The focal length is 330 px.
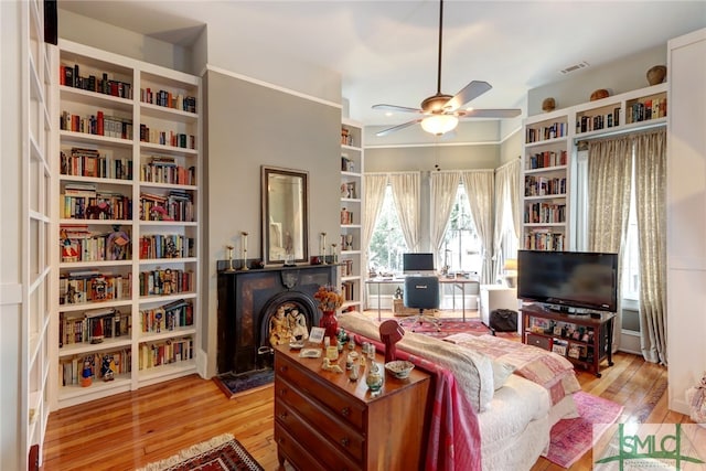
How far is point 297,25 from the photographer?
3.38m

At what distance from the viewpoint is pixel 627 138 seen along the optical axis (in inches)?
155

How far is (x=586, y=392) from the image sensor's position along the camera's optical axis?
311 centimetres

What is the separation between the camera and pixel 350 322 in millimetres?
2363

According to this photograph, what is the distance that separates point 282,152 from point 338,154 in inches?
31.6

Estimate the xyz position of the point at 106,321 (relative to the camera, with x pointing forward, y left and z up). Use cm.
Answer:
(311, 229, -80)

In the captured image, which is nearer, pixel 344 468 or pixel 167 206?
pixel 344 468

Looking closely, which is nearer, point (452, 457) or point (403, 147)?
point (452, 457)

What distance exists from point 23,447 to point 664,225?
544 cm

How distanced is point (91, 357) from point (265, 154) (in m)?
2.55

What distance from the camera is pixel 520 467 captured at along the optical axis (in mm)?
1942

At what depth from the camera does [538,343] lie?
3.89 meters

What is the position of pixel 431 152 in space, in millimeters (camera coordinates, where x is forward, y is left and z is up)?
(6551, -1543, 1619)

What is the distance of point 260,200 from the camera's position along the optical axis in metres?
3.69

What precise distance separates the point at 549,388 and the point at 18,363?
299 cm

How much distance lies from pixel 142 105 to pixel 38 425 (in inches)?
104

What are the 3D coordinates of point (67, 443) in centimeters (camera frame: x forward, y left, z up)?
(235, 200, -146)

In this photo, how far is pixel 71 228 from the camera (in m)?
2.96

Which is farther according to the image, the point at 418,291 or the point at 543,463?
the point at 418,291

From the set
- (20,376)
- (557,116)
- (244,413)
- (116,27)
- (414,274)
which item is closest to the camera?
(20,376)

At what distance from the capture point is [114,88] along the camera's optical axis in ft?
10.1

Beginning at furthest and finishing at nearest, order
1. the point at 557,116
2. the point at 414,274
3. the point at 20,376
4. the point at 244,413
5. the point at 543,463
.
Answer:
the point at 414,274
the point at 557,116
the point at 244,413
the point at 543,463
the point at 20,376

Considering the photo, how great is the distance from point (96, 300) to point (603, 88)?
6065mm
